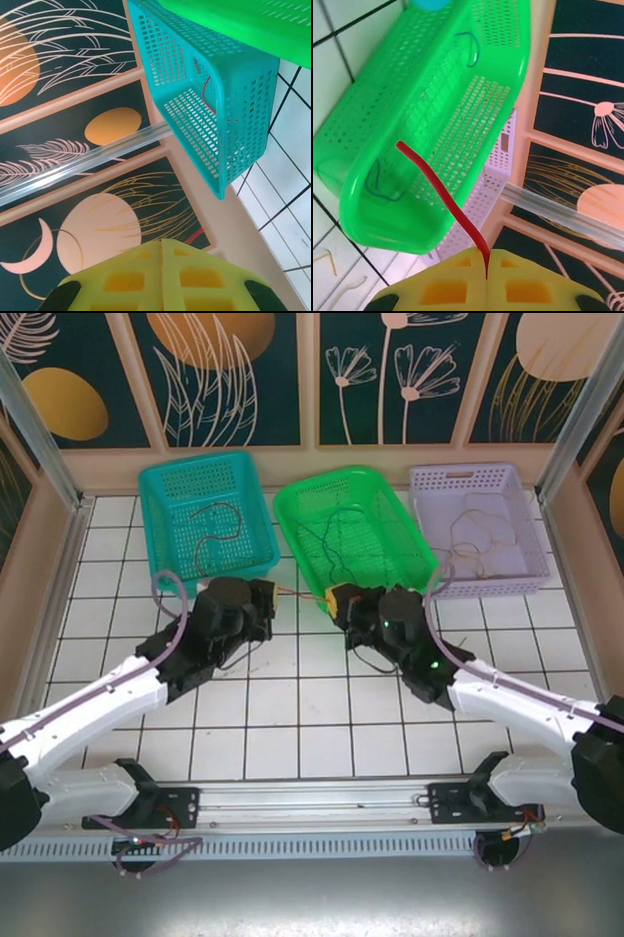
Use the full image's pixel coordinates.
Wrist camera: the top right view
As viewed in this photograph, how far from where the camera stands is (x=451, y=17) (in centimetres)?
26.5

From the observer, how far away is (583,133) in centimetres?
62.6

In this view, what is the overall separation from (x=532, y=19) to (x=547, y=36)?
0.040 m

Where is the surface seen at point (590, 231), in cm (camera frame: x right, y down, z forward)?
(35.2, 21.8, 80.6)

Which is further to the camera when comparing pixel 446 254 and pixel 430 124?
pixel 446 254

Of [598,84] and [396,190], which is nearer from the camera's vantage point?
[396,190]

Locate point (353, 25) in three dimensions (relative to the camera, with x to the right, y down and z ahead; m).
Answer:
(-0.111, -0.126, 0.285)

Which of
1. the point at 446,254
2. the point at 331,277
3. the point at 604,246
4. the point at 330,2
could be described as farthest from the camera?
the point at 604,246

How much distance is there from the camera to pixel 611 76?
0.507m

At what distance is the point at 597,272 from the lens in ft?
2.442

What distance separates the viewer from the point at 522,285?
0.232ft

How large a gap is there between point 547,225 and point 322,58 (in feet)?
2.436

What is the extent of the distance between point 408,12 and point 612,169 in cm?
55.4

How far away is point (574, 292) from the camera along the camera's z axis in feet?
0.208

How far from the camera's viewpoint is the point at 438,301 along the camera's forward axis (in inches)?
2.89

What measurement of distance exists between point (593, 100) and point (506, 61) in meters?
0.198

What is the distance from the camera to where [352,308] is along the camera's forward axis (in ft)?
1.546
